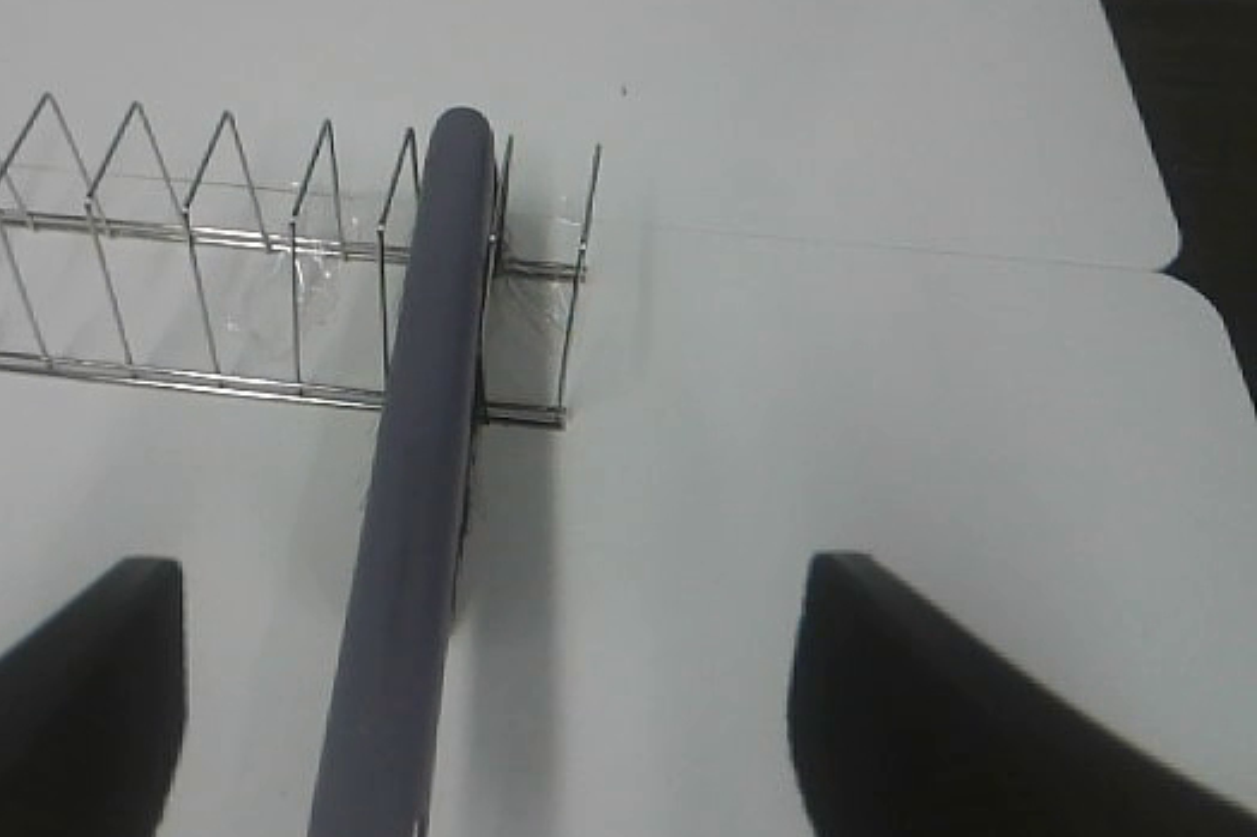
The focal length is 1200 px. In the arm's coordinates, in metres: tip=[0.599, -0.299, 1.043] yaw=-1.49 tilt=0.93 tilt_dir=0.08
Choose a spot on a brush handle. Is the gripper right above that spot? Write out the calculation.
Brush handle: at (406, 588)
Spot straight below the gripper: below the image
Error right in the image ~ -0.015 m
Error up in the image ~ 0.083 m
Image right, in the arm's axes = (cos(yaw), sin(yaw)) = (cos(-1.49), sin(-1.49)) = (0.081, -0.997)
Image up, in the arm's axes = (-sin(yaw), cos(yaw)) = (0.997, 0.081)
Move = error right * image right + error up * image up = -0.015 * (0.081, -0.997) + 0.083 * (0.997, 0.081) = (0.082, 0.022) m
Target = tip + move = (0.599, -0.299) + (0.082, 0.022) = (0.681, -0.277) m
Length of the move = sqrt(0.082**2 + 0.022**2) = 0.085 m
Lined up (within 0.02 m)? 0.085 >= 0.02, so no
